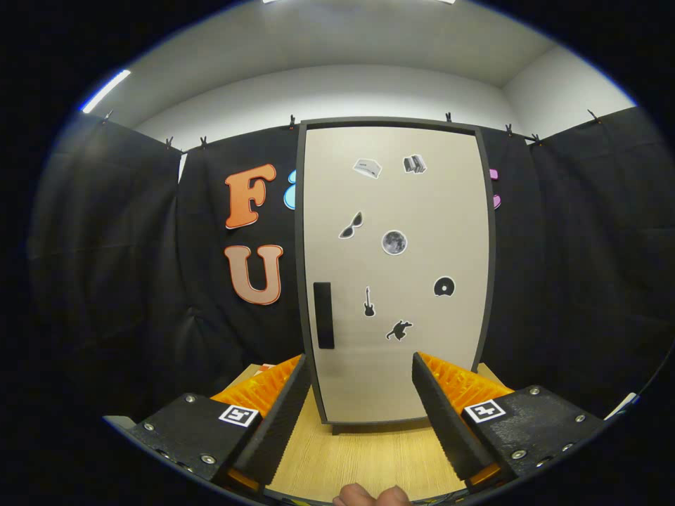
### The spot at x=531, y=373 and the spot at x=403, y=316: distance?
(A) 91.0 in
(B) 48.3 in
B

### Compare the depth of the spot at x=531, y=373 and the spot at x=472, y=329. Which is farther?
(A) the spot at x=472, y=329
(B) the spot at x=531, y=373
B

### How far does the spot at x=459, y=207 sit from the spot at x=341, y=147?
(A) 10.0 in
(B) 15.7 in
A

### Taking 30 in as the threshold, is the spot at x=341, y=147 beyond it from the camera?
(A) Yes
(B) No
B

### Give me the direct distance from the spot at x=472, y=329 to the spot at x=205, y=399.
(A) 18.1 in
(B) 3.8 in
(C) 8.3 in
A

### Tell me how far into the scene the spot at x=205, y=399 sits, measured from the camera.
(A) 7.1 in
(B) 4.4 in
(C) 2.8 in
C

